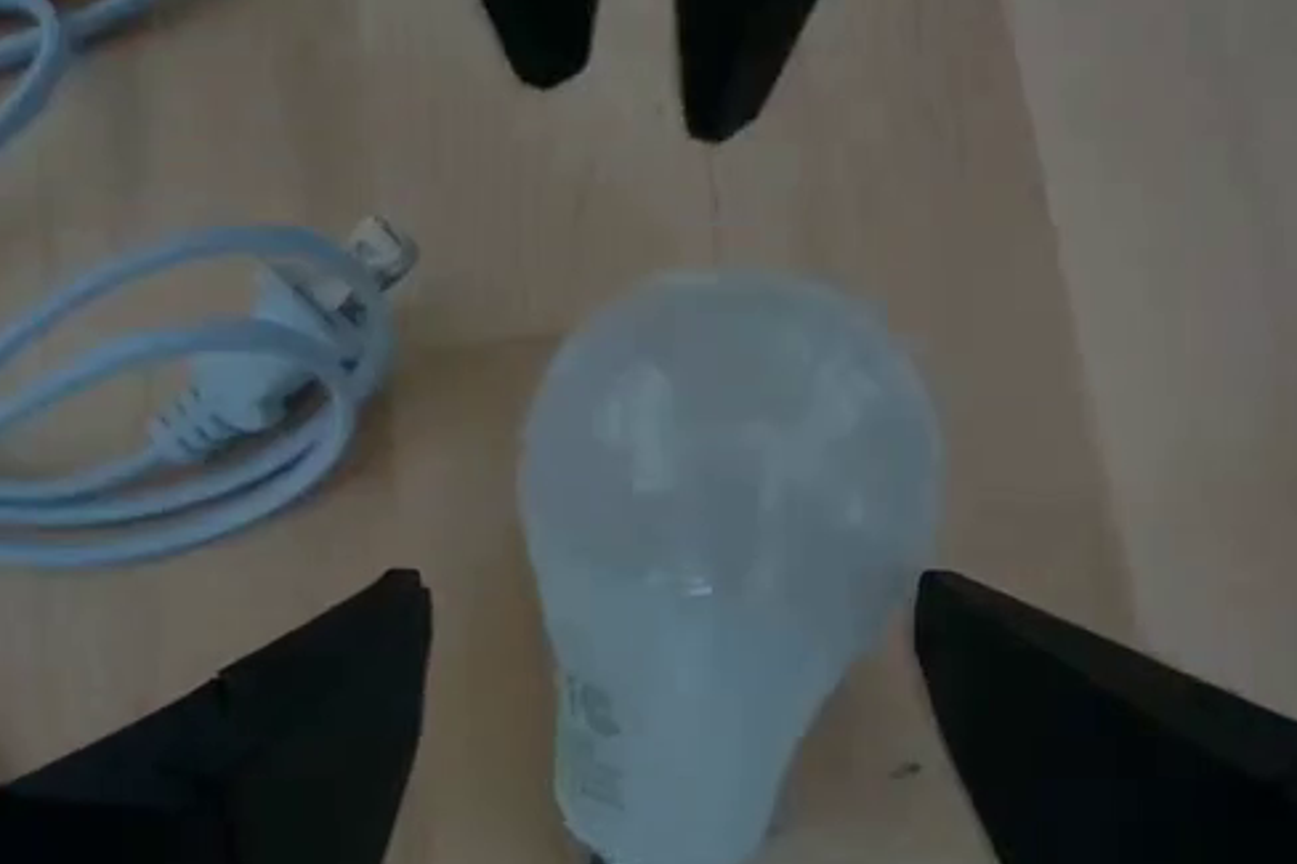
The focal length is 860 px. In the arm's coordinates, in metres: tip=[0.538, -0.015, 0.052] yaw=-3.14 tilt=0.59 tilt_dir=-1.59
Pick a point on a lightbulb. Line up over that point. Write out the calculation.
Lightbulb: pixel (729, 471)
Where the gripper would land: (676, 608)
Offset right in the image ≈ 0.007 m
Offset up in the image ≈ 0.016 m
Image right, in the arm's axes = (cos(yaw), sin(yaw)) = (cos(-3.14), sin(-3.14)) = (-1.000, -0.002)
Image up, in the arm's axes = (-sin(yaw), cos(yaw)) = (0.002, -1.000)
Move = offset right · image right + offset up · image up = 0.007 · (-1.000, -0.002) + 0.016 · (0.002, -1.000) = (-0.007, -0.016) m
New position = tip + move = (0.538, -0.015) + (-0.007, -0.016) = (0.531, -0.031) m
Distance to move = √((-0.007)² + (-0.016)²) = 0.017 m
Lined up to begin with (within 0.02 m)? 0.017 < 0.02, so yes
